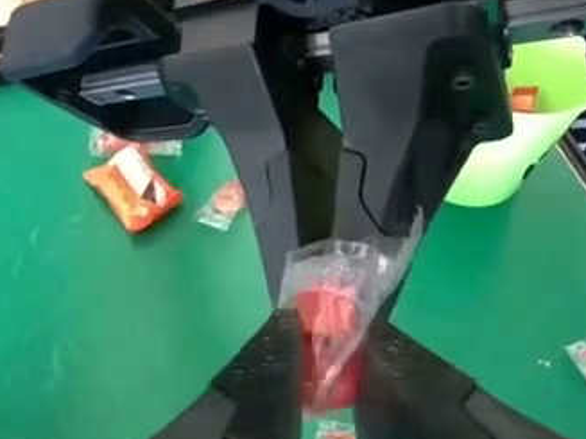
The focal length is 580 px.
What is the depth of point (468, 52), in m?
0.114
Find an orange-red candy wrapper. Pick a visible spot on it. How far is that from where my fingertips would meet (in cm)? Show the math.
Where the fingertips would meet: at (327, 336), depth ≈ 11.0 cm
Orange-red candy wrapper: at (138, 194), depth ≈ 45.6 cm
Ahead = object depth - fingertip depth = 45.6 - 11.0 = 34.6 cm
Right of the fingertips ≈ -11.6 cm
Down from the fingertips ≈ -5.1 cm
Distance = √(ahead² + right² + down²) = √(34.6² + (-11.6)² + (-5.1)²) = 36.8 cm
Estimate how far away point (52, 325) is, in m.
0.400
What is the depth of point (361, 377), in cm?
9.5
